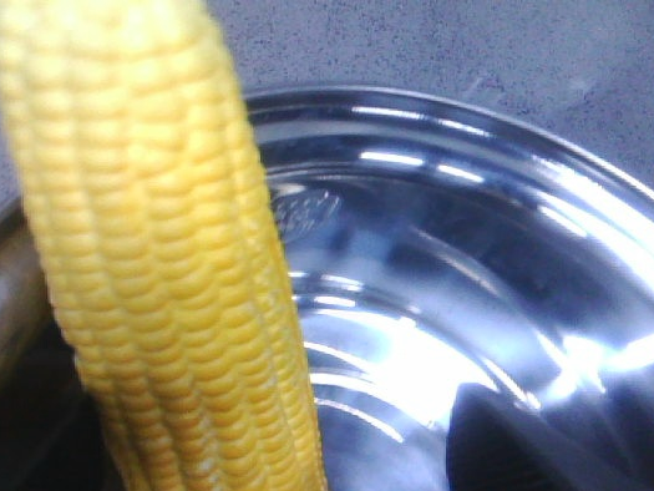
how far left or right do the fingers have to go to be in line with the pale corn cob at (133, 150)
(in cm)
Left by 2.0 cm.

